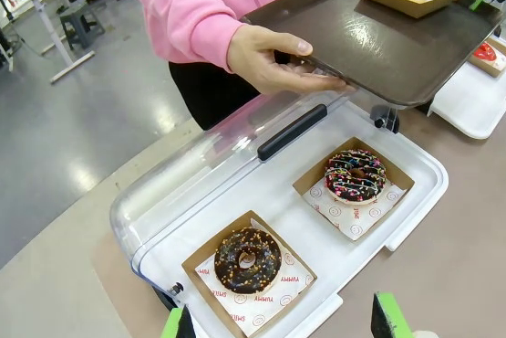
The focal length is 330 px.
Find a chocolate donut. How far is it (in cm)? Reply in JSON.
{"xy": [252, 279], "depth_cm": 42.6}
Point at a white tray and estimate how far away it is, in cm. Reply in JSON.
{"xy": [264, 190], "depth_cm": 52.4}
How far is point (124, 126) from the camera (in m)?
1.963
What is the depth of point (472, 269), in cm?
43.2
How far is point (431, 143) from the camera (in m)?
0.547
